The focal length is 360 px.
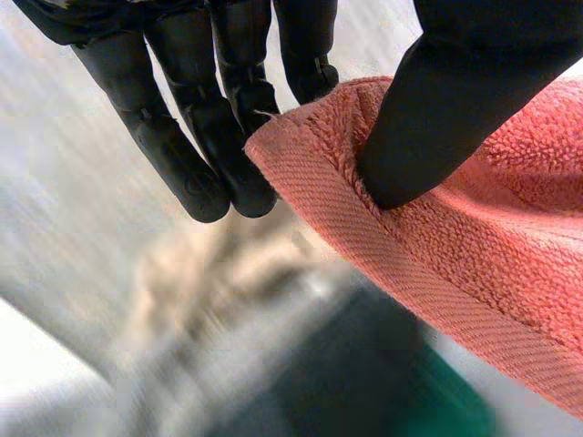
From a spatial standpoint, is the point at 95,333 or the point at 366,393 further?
the point at 95,333

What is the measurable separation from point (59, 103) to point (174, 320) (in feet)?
1.085

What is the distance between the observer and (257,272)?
41.3 centimetres

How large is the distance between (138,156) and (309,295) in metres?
0.353

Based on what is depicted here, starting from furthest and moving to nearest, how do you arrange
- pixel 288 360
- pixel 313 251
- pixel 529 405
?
pixel 313 251, pixel 288 360, pixel 529 405

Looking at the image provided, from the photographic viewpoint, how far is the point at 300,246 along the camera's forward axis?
0.388m

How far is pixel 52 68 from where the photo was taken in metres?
0.466

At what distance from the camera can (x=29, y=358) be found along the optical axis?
470 mm

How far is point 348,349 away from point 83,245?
461mm

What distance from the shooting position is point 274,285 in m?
0.413

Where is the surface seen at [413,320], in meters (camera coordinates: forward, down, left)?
(0.226, 0.063, -0.077)

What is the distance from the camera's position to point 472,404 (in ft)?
0.636

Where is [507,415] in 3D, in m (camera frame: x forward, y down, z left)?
(0.188, 0.103, -0.114)

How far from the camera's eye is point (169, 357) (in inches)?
10.39

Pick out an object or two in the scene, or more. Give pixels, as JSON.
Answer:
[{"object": "orange-red terry towel", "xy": [473, 265]}]

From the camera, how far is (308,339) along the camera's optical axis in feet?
0.793

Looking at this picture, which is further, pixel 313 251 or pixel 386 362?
pixel 313 251

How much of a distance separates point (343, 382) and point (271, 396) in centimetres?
4.3
